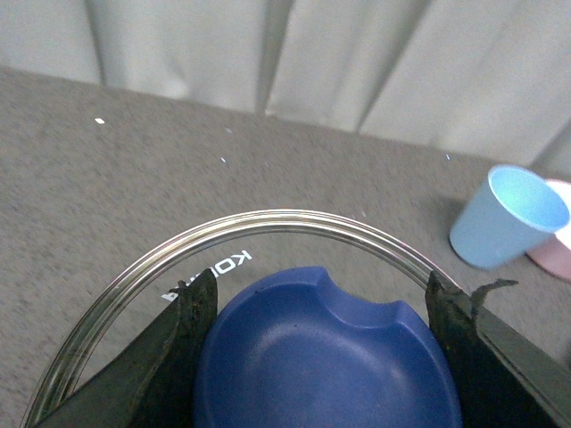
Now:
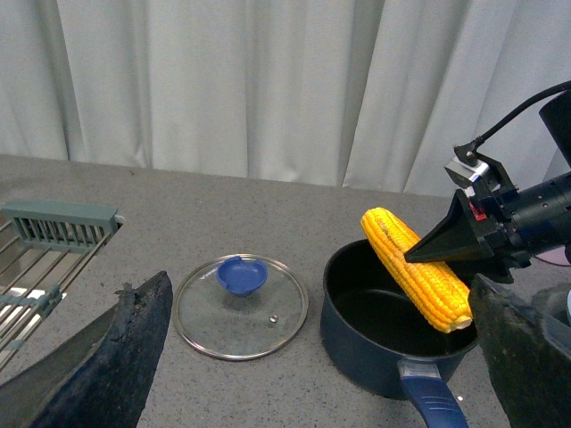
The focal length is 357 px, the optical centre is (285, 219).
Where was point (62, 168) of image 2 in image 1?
out of view
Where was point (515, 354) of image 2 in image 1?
on the gripper
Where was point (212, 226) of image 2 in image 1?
out of view
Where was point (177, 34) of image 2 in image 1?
out of view
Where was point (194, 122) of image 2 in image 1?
out of view
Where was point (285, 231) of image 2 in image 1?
[142, 206]
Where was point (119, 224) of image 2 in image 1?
out of view
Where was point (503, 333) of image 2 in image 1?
on the gripper
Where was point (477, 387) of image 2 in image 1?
out of view
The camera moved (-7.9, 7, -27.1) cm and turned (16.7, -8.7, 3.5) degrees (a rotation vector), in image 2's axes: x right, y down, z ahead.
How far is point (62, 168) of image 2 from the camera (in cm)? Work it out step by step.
In image 1: out of view, so can't triangulate
Estimated depth ≈ 73.3 cm
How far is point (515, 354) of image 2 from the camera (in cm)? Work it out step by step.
In image 1: it moves with the camera, so can't triangulate
Estimated depth ≈ 8.1 cm
